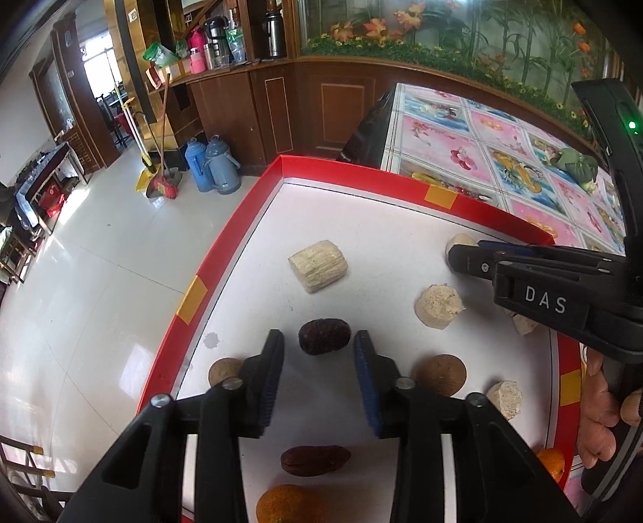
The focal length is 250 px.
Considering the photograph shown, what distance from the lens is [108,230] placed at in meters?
1.38

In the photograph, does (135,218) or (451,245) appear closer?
(451,245)

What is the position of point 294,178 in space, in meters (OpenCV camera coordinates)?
(-0.021, -0.079, 0.199)

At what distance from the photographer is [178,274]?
112.5cm

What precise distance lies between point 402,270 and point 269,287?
8.6cm

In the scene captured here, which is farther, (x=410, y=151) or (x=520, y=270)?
(x=410, y=151)

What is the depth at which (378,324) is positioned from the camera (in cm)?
13.8

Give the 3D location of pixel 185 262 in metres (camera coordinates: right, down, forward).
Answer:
(-0.695, -0.049, 1.158)

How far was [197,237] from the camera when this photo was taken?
125.1 centimetres

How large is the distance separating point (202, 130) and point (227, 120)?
63.7 cm

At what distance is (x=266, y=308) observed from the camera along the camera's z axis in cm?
14.4

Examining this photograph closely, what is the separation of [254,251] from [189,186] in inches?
68.04

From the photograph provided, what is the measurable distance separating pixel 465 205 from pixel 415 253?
0.07 m

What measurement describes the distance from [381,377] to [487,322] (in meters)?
0.10

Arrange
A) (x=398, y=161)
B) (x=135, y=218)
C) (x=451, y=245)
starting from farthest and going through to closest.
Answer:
1. (x=135, y=218)
2. (x=398, y=161)
3. (x=451, y=245)

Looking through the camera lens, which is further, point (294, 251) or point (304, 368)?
point (294, 251)

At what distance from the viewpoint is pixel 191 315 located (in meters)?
0.12

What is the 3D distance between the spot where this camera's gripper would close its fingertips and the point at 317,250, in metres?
0.05

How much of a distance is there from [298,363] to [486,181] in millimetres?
291

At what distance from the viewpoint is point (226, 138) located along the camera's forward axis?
1.28 m

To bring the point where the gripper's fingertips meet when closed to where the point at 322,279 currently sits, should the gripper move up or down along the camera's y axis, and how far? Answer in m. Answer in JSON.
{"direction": "up", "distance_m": 0.031}

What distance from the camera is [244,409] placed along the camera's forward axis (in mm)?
69

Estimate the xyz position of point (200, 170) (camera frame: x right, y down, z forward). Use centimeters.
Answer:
(-72.2, -62.1, 130.0)

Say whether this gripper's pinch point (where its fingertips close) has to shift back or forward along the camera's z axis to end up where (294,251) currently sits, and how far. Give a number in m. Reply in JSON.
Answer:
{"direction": "forward", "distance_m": 0.036}

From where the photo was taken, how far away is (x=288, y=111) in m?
1.17

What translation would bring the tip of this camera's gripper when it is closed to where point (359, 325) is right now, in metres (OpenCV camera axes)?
(0.023, -0.005, 0.007)

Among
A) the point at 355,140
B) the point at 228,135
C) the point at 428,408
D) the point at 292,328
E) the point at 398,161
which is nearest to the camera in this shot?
the point at 428,408
